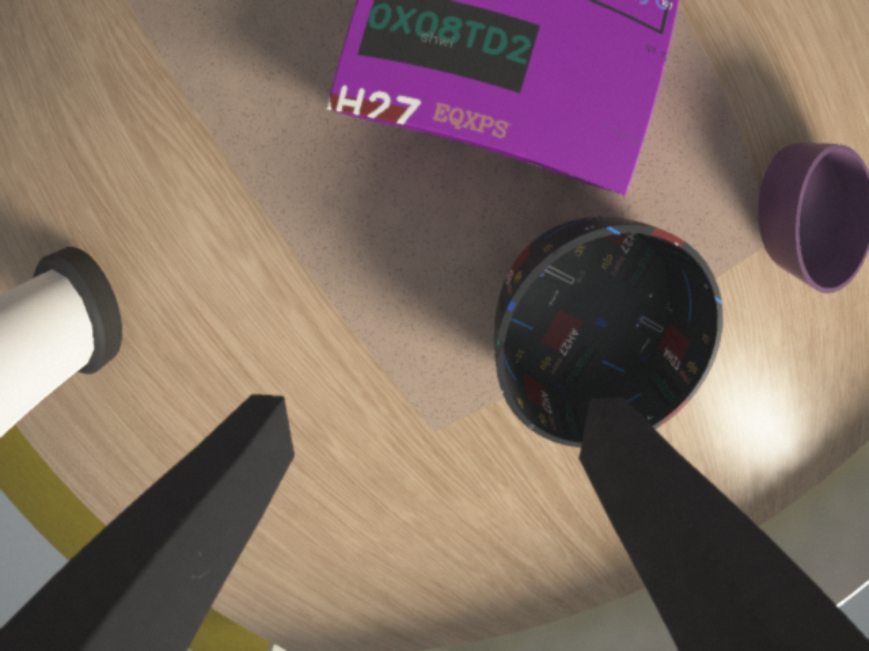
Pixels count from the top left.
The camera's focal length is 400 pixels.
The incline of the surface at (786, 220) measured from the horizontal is 88 deg.
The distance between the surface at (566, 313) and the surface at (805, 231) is 6 inches.
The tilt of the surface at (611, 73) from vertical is 90 deg.
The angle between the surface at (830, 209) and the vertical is 90 deg.
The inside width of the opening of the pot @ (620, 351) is 4 inches.
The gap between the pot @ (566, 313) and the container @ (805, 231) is 2 inches.
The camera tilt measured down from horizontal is 65 deg.
